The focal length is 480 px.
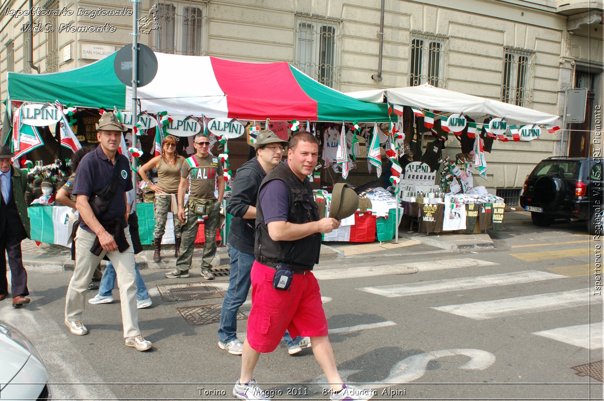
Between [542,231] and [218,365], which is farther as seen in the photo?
[542,231]

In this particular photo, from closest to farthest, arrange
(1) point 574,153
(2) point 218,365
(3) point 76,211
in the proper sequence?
(2) point 218,365, (3) point 76,211, (1) point 574,153

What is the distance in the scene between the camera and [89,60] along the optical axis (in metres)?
11.0

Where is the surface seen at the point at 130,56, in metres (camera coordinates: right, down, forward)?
(-2.50, -2.10, 6.99)

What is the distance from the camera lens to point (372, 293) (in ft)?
20.6

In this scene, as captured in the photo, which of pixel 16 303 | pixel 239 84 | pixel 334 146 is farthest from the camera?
pixel 334 146

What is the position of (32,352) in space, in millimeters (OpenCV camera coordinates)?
(-1575, 893, 2797)

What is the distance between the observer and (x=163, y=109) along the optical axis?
8.02 m

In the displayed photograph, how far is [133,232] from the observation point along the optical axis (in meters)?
4.80

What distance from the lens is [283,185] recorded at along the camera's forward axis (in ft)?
10.0

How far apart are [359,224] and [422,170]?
281 centimetres

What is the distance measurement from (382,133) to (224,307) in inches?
280

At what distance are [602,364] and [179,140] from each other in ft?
27.0

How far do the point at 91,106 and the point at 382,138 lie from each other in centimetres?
582

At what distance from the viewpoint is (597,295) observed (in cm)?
638

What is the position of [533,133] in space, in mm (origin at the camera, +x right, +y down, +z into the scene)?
(5426, -1558, 11188)

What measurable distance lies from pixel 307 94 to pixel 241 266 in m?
6.00

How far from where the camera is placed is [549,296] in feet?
20.6

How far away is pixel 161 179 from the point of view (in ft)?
24.4

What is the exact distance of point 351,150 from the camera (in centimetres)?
1116

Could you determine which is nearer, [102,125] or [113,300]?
[102,125]

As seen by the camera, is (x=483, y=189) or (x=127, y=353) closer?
(x=127, y=353)

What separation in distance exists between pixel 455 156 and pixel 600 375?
1107cm
